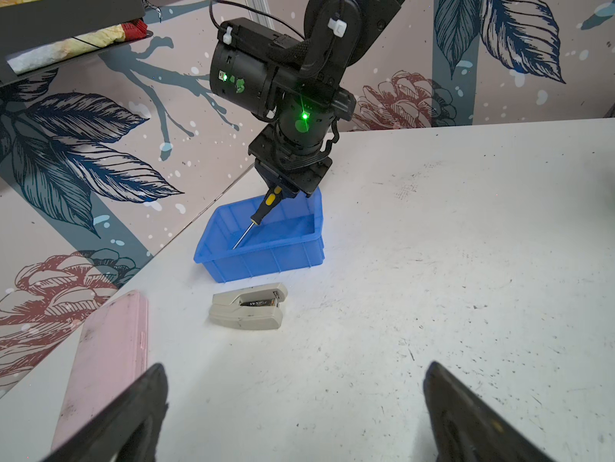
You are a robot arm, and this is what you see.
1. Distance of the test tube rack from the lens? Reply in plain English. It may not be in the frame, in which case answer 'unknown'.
unknown
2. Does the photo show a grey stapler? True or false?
True.
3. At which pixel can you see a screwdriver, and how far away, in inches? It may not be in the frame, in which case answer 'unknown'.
(265, 208), 15.7 inches
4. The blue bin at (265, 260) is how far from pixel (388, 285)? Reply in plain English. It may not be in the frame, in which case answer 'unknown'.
The distance separating pixel (388, 285) and the blue bin at (265, 260) is roughly 6.7 inches.
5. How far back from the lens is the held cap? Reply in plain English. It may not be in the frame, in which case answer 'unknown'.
unknown
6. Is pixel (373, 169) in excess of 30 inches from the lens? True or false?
False.
